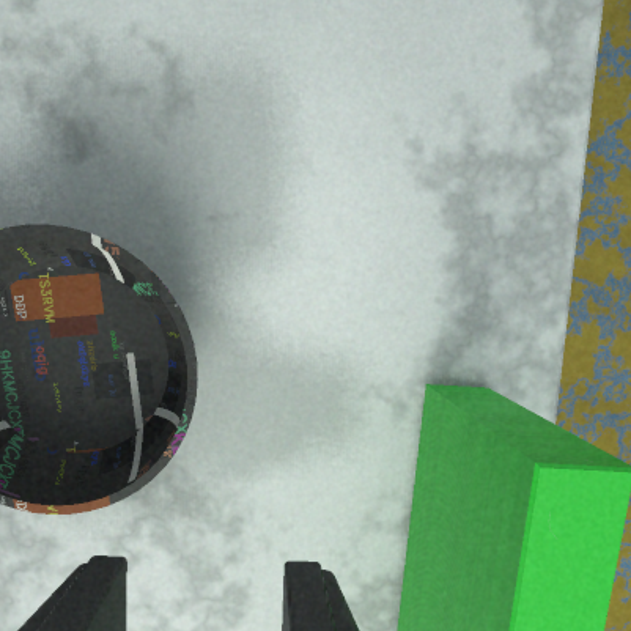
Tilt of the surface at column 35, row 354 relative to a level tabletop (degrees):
0 deg
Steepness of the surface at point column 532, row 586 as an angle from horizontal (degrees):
0 deg
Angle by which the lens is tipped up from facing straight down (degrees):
8 deg
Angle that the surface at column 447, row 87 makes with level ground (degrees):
0 deg
